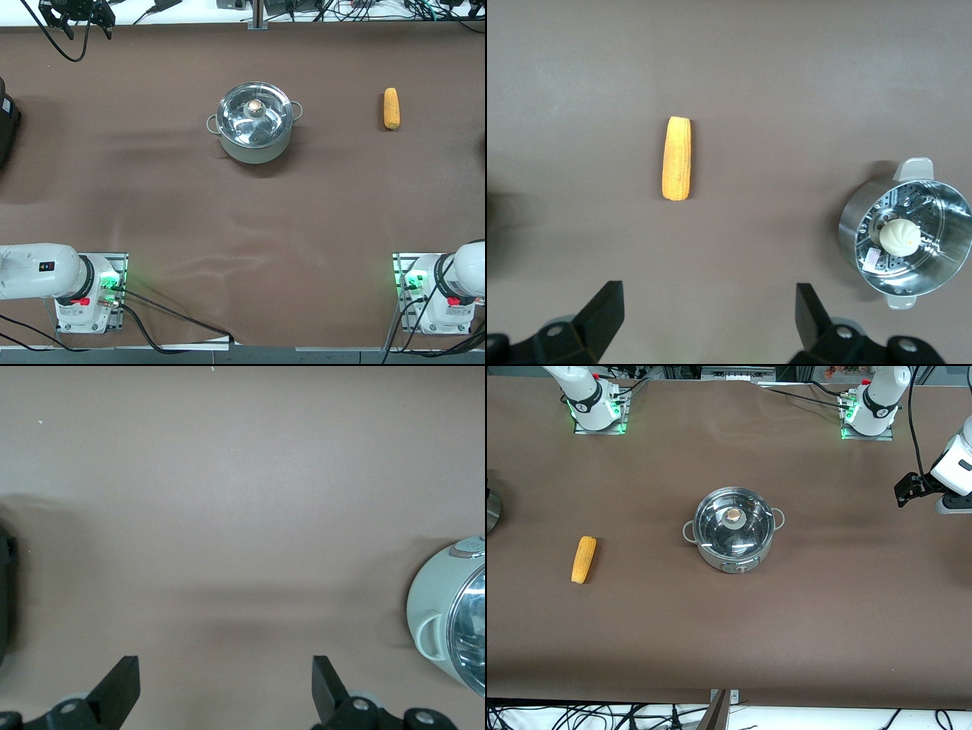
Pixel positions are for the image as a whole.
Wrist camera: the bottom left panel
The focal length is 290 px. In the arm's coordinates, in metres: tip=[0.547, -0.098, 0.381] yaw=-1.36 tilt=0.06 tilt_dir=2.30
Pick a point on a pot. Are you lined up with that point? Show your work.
Pot: at (449, 621)
Spot straight below the gripper: (250, 560)
Offset right in the image ≈ 0.291 m
Offset up in the image ≈ -0.078 m
Image right, in the arm's axes = (cos(yaw), sin(yaw)) = (cos(-1.36), sin(-1.36)) = (0.209, -0.978)
Image up, in the arm's axes = (-sin(yaw), cos(yaw)) = (0.978, 0.209)
Move = offset right · image right + offset up · image up = 0.291 · (0.209, -0.978) + (-0.078) · (0.978, 0.209) = (-0.015, -0.301) m
Target = tip + move = (0.547, -0.098) + (-0.015, -0.301) = (0.532, -0.399) m
Distance to move = √((-0.015)² + (-0.301)²) = 0.301 m
Lined up (within 0.02 m)? 0.301 ≥ 0.02, so no
